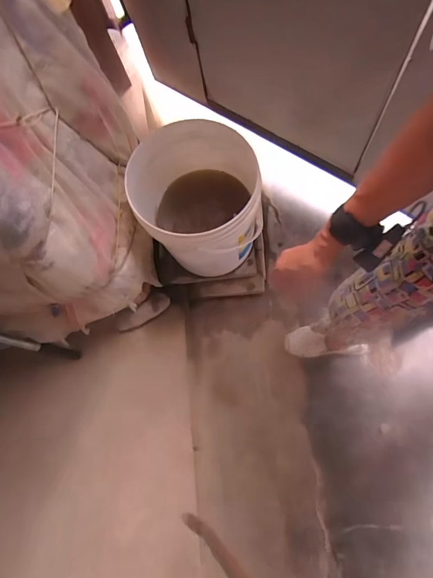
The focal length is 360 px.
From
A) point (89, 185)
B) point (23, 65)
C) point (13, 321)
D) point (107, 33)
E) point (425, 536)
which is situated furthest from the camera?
point (107, 33)

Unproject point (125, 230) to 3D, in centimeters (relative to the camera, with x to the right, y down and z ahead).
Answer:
(-22.4, -15.2, 89.0)

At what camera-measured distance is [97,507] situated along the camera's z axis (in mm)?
1053

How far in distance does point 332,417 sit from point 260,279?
1.461 ft

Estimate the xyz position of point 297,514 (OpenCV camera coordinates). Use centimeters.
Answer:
(22.4, 60.4, 103.4)

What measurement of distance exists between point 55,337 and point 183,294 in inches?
14.61

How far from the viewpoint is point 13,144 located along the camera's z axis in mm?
504

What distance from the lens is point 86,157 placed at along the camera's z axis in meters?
0.71

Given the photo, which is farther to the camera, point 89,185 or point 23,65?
point 89,185

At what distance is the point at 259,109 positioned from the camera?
1.01 meters

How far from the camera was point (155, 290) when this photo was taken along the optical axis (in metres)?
1.10

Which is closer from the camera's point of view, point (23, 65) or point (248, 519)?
point (23, 65)

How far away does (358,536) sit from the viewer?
3.271ft

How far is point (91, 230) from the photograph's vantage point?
720 millimetres

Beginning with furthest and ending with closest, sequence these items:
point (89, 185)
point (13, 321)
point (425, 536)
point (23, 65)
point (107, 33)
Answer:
1. point (107, 33)
2. point (425, 536)
3. point (13, 321)
4. point (89, 185)
5. point (23, 65)

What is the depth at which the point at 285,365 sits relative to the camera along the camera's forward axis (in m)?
1.15

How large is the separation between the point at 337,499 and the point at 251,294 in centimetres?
61.0

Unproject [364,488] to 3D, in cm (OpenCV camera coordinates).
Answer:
(40.4, 53.1, 101.4)

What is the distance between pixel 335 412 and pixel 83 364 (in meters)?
0.75

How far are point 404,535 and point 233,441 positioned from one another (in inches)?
19.50

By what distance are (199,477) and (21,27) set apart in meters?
1.09

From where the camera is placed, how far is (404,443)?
1.00m

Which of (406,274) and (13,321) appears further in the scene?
(13,321)
